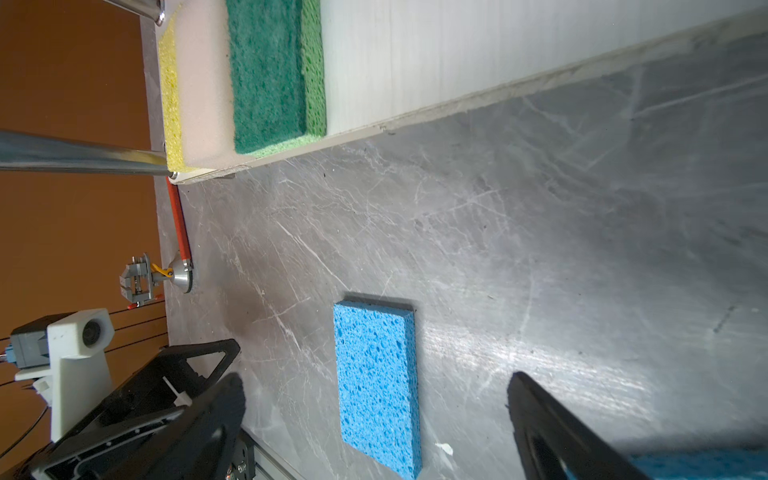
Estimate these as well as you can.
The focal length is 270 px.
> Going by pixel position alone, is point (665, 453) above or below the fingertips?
Below
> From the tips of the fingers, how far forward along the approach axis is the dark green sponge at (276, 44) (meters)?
0.123 m
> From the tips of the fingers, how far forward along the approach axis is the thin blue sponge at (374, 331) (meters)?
0.101 m
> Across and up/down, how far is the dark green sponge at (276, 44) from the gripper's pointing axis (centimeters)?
Left 6.0 cm; up 11.0 cm
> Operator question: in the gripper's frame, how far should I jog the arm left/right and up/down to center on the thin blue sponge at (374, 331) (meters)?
Left 0.003 m; down 0.076 m
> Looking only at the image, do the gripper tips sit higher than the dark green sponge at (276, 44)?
No
